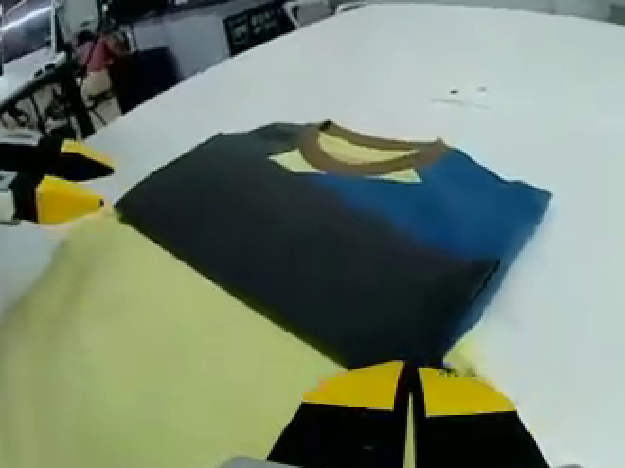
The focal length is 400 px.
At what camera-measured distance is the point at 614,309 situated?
0.559ft

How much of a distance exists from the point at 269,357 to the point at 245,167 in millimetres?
196

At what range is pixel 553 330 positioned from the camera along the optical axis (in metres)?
0.17

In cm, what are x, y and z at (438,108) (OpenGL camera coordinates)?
(13.0, 13.1, -38.9)

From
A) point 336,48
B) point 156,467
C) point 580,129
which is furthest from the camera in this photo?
point 336,48

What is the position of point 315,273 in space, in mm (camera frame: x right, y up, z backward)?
(1, -24, -241)

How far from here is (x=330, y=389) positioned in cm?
9.7

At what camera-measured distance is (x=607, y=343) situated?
0.16m

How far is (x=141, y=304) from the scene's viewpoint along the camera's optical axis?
255mm

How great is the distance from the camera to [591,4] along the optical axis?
5.469ft

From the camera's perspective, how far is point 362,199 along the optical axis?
0.939 feet

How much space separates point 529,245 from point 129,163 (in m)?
0.42

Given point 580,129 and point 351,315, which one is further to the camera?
point 580,129

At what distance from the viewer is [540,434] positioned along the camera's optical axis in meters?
0.14

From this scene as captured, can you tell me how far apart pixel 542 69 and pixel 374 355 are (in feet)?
1.53

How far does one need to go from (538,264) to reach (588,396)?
0.09 metres

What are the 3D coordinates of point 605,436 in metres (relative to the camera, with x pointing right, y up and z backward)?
(0.120, -0.097, -0.125)

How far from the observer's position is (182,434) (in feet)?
0.58

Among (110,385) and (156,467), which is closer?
(156,467)

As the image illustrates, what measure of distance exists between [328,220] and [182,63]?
2.35 metres

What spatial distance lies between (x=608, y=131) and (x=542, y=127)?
2.77 inches

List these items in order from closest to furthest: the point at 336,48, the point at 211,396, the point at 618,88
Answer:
the point at 211,396
the point at 618,88
the point at 336,48

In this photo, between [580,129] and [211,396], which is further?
[580,129]
